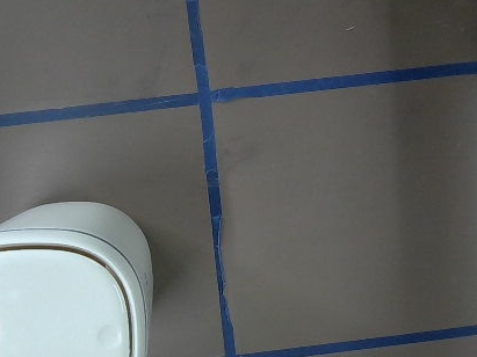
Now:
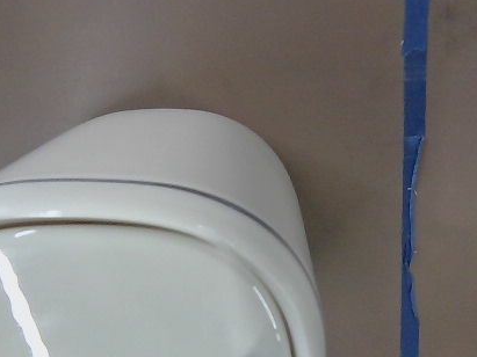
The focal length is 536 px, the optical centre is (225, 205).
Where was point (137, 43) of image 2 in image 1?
[59, 167]
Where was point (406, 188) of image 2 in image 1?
[215, 245]
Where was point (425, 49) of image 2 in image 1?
[216, 170]
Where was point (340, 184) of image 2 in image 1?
[178, 244]
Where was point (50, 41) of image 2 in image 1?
[9, 165]
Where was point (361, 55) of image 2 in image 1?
[183, 173]
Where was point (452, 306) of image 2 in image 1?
[250, 317]
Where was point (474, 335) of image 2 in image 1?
[266, 335]
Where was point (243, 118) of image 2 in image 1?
[120, 207]
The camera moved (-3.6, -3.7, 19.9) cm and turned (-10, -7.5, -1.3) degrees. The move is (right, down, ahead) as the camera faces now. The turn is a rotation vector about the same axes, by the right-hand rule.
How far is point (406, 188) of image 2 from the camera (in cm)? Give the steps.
Same point in image 1: (215, 245)
Lens distortion: small
With the camera's turn undone = (215, 245) rotated by (10, 7.5, 1.3) degrees = (286, 152)
Parallax in x = 286 - 406 = -120 px
Pixels from centre = 286 - 225 = 61 px
Depth = (focal length * move right - pixels from centre * move ahead) / parallax = (536 * (-3.6) - 61 * 19.9) / (-120) = (-1929.6 - 1213.9) / (-120) = -3143.5 / (-120) = 26.2 cm
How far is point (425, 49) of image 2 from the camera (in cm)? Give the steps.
Same point in image 1: (216, 170)
Lens distortion: small
With the camera's turn undone = (216, 170) rotated by (10, 7.5, 1.3) degrees = (289, 74)
Parallax in x = 289 - 425 = -136 px
Pixels from centre = 289 - 225 = 64 px
Depth = (focal length * move right - pixels from centre * move ahead) / parallax = (536 * (-3.6) - 64 * 19.9) / (-136) = (-1929.6 - 1273.6) / (-136) = -3203.2 / (-136) = 23.6 cm
